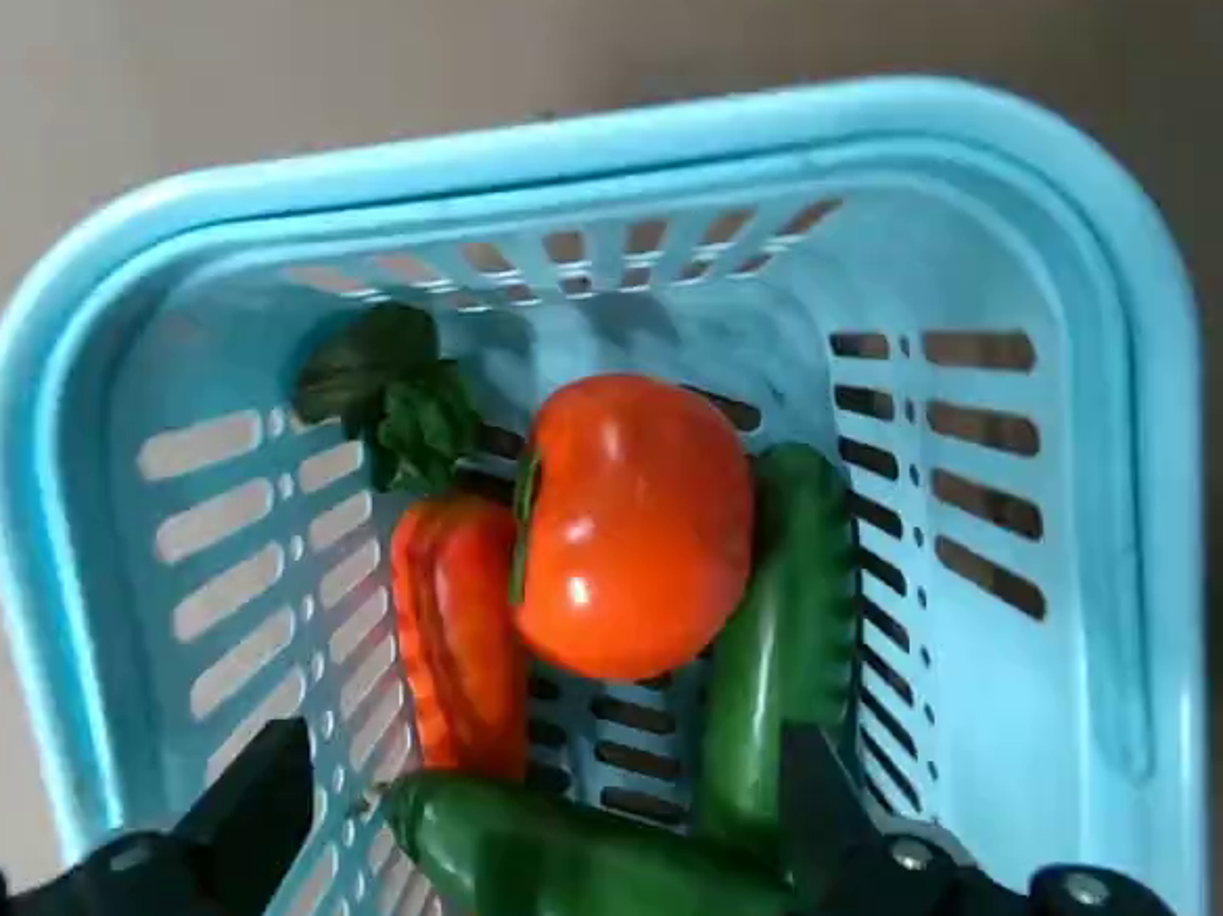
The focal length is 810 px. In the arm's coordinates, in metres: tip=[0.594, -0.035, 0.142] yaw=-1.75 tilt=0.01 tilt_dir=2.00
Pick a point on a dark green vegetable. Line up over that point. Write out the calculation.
Dark green vegetable: at (379, 379)
Where the gripper would land: (564, 626)
Error right in the picture ≈ -0.055 m
Error up in the picture ≈ 0.064 m
Picture right, in the arm's axes = (cos(yaw), sin(yaw)) = (cos(-1.75), sin(-1.75)) = (-0.178, -0.984)
Picture up, in the arm's axes = (-sin(yaw), cos(yaw)) = (0.984, -0.178)
Move = error right · picture right + error up · picture up = -0.055 · (-0.178, -0.984) + 0.064 · (0.984, -0.178) = (0.073, 0.043) m
Target = tip + move = (0.594, -0.035) + (0.073, 0.043) = (0.667, 0.008) m
Distance to move = √(0.073² + 0.043²) = 0.085 m
Already lined up (within 0.02 m)? 0.085 ≥ 0.02, so no
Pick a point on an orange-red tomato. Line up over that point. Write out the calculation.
Orange-red tomato: at (640, 517)
Where the gripper would land: (564, 626)
Error right in the picture ≈ 0.020 m
Error up in the picture ≈ 0.030 m
Picture right, in the arm's axes = (cos(yaw), sin(yaw)) = (cos(-1.75), sin(-1.75)) = (-0.178, -0.984)
Picture up, in the arm's axes = (-sin(yaw), cos(yaw)) = (0.984, -0.178)
Move = error right · picture right + error up · picture up = 0.020 · (-0.178, -0.984) + 0.030 · (0.984, -0.178) = (0.026, -0.025) m
Target = tip + move = (0.594, -0.035) + (0.026, -0.025) = (0.620, -0.060) m
Distance to move = √(0.026² + (-0.025)²) = 0.036 m
Already lined up (within 0.02 m)? 0.036 ≥ 0.02, so no
